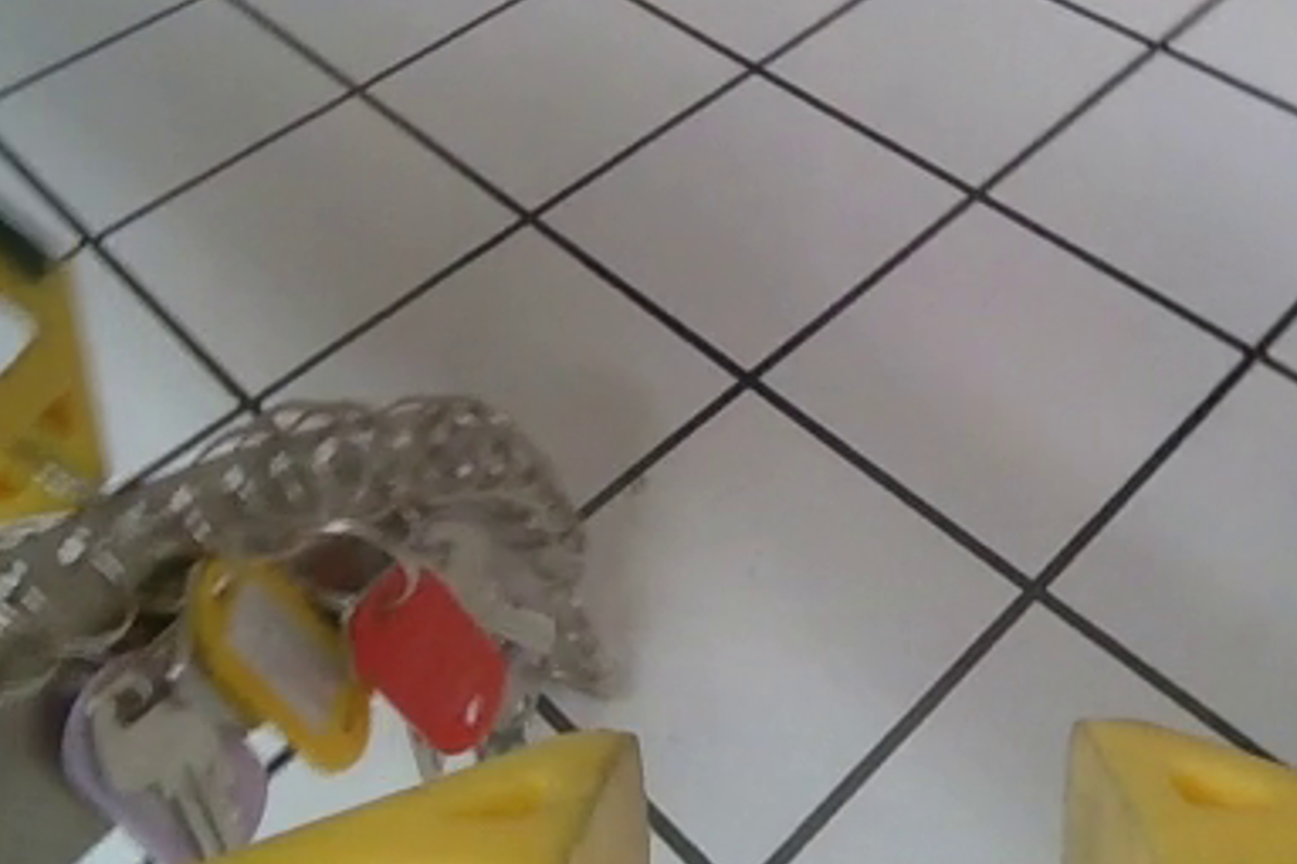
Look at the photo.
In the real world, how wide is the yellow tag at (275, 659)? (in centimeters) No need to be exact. Approximately 2 cm.
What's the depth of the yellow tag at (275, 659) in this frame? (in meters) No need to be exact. The depth is 0.22 m.
